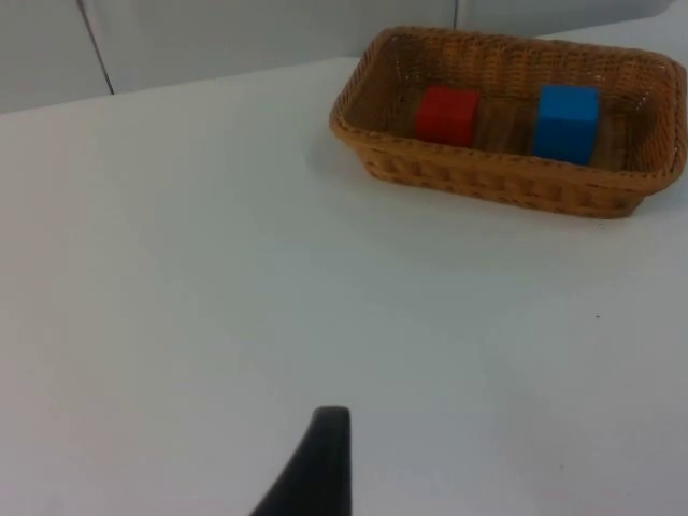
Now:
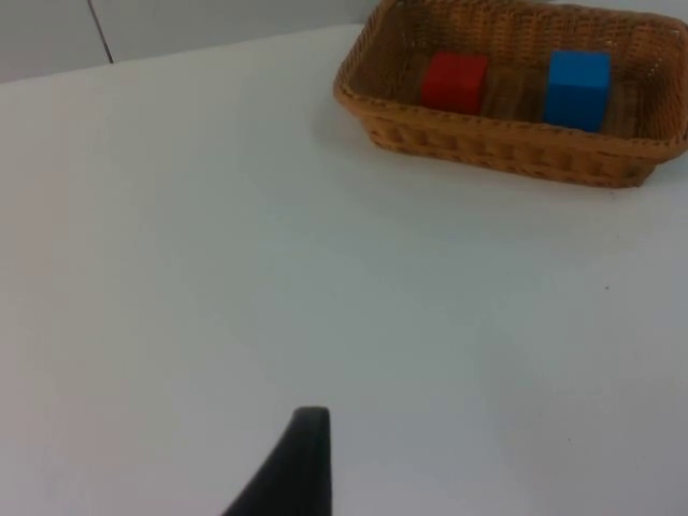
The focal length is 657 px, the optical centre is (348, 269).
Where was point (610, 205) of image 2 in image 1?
[599, 236]
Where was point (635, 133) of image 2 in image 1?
[624, 165]
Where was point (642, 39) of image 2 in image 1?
[629, 74]
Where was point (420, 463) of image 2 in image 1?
[414, 492]
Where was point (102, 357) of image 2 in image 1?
[99, 384]
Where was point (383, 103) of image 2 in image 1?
[377, 135]
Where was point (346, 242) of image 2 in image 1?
[341, 270]
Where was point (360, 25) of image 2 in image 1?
[356, 59]
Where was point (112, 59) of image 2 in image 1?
[113, 90]
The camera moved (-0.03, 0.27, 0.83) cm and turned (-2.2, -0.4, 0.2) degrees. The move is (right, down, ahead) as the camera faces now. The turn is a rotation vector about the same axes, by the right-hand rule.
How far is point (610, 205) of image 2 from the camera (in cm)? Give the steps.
Match in image 1: (599, 236)
Lens distortion: small
Corrected for the turn = (599, 236) rotated by (2.2, 0.4, -0.2) degrees = (605, 210)
Disparity in x = 605 − 610 = -5 px, too small to triangulate
Depth by eye ≈ 54.7 cm
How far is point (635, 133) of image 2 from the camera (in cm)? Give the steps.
Match in image 1: (624, 165)
Lens distortion: small
Corrected for the turn = (624, 165) rotated by (2.2, 0.4, -0.2) degrees = (631, 138)
Disparity in y = 138 − 133 = 5 px, too small to triangulate
Depth by eye ≈ 59.0 cm
